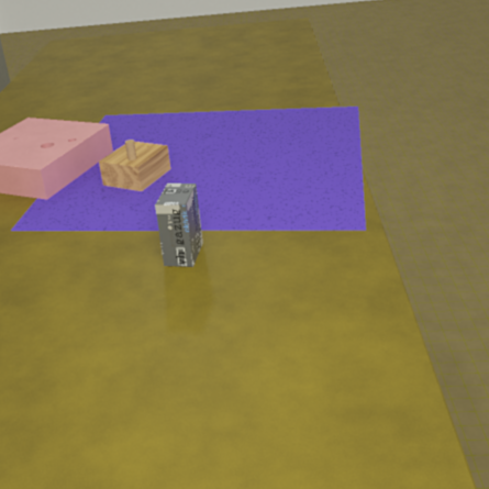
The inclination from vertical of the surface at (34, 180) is 0°.
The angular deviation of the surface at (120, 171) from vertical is 0°.
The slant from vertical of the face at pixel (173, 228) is 0°.
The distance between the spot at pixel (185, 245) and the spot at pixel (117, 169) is 21.5 cm.
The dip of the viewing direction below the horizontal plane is 30°.
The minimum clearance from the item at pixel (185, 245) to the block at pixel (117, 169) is 13.9 cm.
